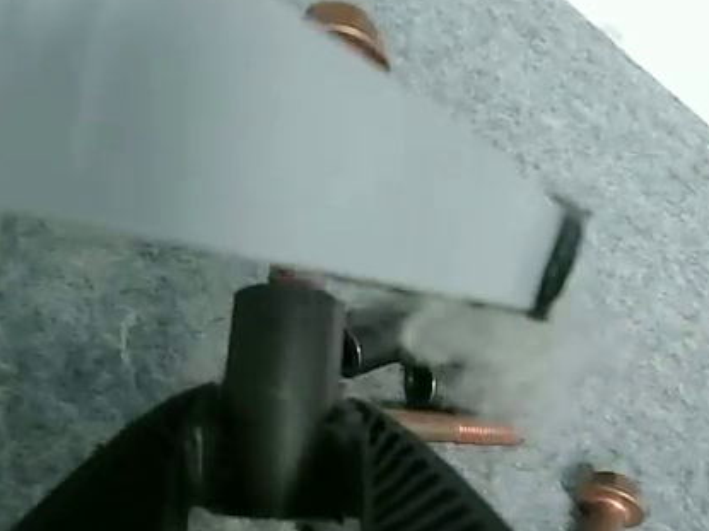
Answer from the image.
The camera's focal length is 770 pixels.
Q1. From where this photo was taken, how far away is the point at [540, 518]?
A1. 0.228 metres

Q2. From where this photo was taken, how far away is the point at [646, 65]?
A2. 0.442 metres

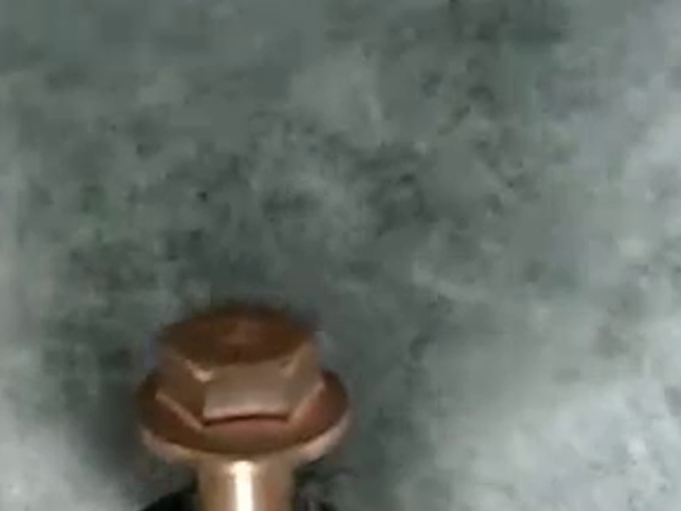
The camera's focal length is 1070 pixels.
Q3. From where this photo was taken, how far away is the point at [230, 242]?
A3. 0.112 metres

Q4. From where this photo was taken, how far away is the point at [124, 294]?
A4. 0.112 metres

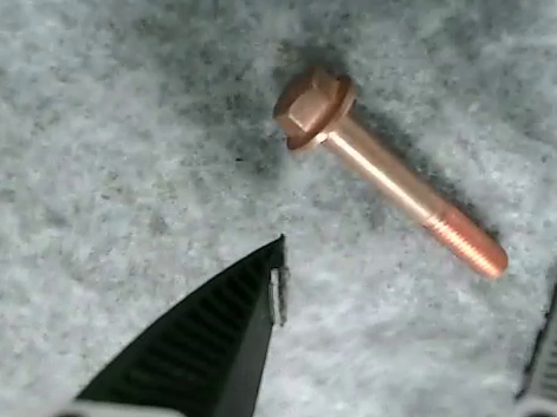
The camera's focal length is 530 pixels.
Q5. From where this photo was taken, how far away is the point at [130, 154]?
A5. 0.135 metres

Q6. From where this photo was taken, how far away is the copper bolt seen at [386, 174]?
A6. 0.132 metres

